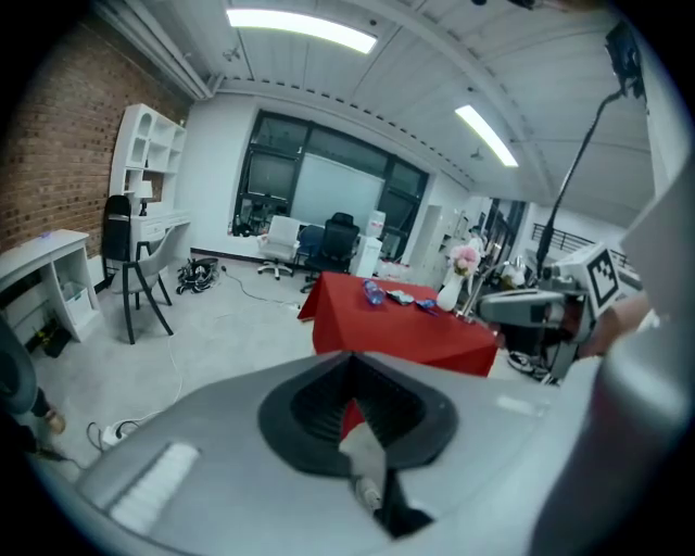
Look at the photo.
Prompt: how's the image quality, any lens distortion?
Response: Strong fisheye distortion, dark corners, slightly soft

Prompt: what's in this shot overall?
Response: A wide fisheye view of an indoor room with a gripper in the foreground, a cloth-covered table, chairs, white shelving and a brick wall.

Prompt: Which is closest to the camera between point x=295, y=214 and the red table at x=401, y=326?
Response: red table at x=401, y=326

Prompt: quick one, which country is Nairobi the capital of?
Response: Nairobi is the capital of Kenya.

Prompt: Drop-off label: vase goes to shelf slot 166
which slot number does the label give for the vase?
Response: The label says slot 166.

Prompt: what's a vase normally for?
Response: A vase is normally used to hold and display flowers.

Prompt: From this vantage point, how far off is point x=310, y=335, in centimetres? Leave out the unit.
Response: 144

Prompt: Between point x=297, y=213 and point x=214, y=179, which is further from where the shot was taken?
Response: point x=297, y=213

